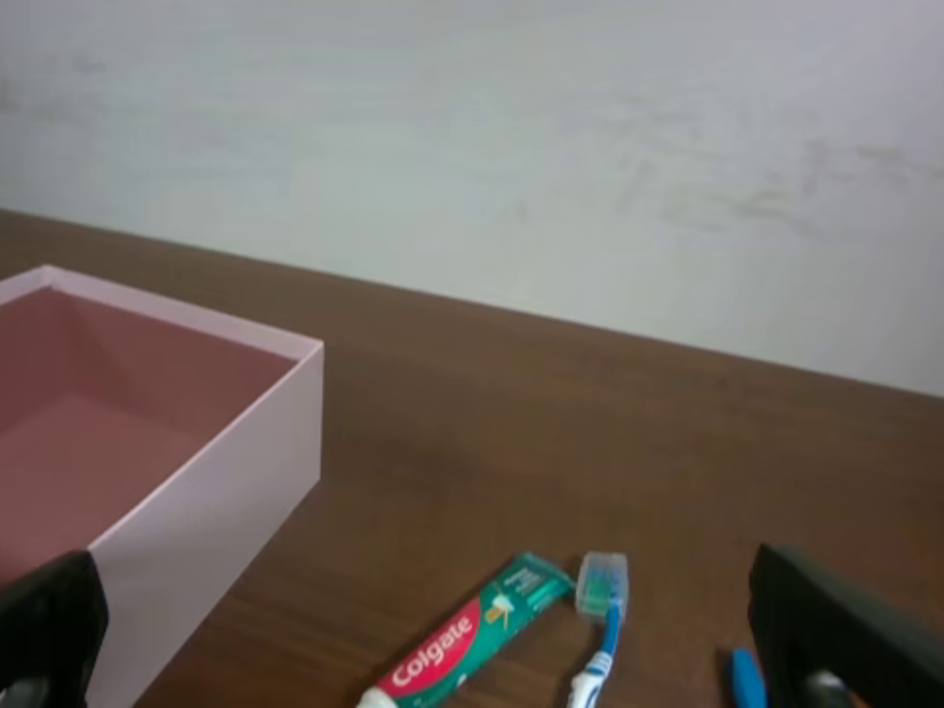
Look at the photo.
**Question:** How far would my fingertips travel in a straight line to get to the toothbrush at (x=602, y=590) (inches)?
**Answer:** Distance is 9.7 in.

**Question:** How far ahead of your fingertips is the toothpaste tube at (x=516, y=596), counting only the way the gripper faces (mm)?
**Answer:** Estimated 153 mm.

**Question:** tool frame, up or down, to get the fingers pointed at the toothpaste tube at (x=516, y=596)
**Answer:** Go down.

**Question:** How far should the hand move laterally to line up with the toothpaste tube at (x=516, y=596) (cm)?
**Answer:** Should be 4.8 cm to the right.

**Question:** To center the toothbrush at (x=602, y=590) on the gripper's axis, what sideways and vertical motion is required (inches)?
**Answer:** Go 3.6 in to the right and 6.4 in down.

